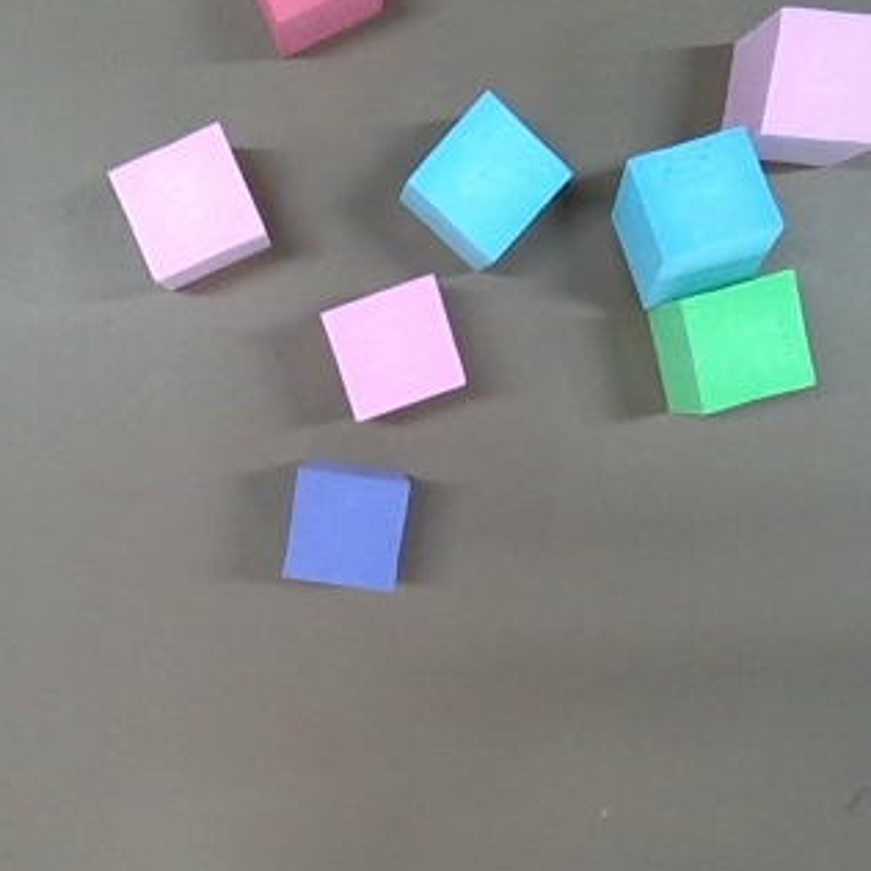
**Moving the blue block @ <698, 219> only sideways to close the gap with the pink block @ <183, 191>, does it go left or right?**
left

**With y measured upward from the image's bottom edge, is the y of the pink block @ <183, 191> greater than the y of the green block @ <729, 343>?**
yes

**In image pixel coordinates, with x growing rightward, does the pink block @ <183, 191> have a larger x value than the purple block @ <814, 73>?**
no

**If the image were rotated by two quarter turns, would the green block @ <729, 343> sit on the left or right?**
left

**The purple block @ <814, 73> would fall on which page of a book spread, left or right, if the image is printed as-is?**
right

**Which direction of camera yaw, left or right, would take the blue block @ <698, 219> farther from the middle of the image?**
left

